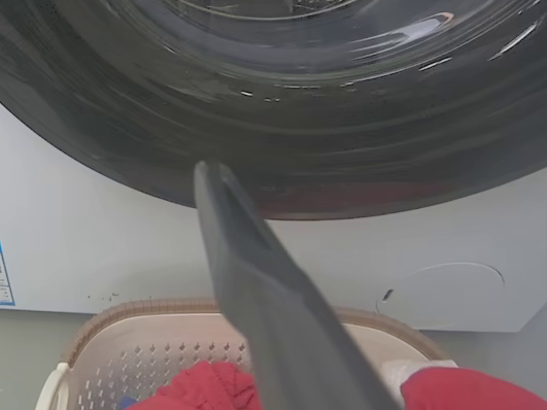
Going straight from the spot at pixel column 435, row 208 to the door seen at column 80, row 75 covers 12.3 in.
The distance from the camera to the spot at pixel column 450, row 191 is 15.2 in.
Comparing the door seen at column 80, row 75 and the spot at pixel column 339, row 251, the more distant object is the spot at pixel column 339, row 251.
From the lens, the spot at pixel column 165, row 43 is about 12.8 in away.
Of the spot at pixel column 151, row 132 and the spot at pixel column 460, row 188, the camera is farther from the spot at pixel column 460, row 188.
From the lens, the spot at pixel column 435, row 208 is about 18.6 in away.
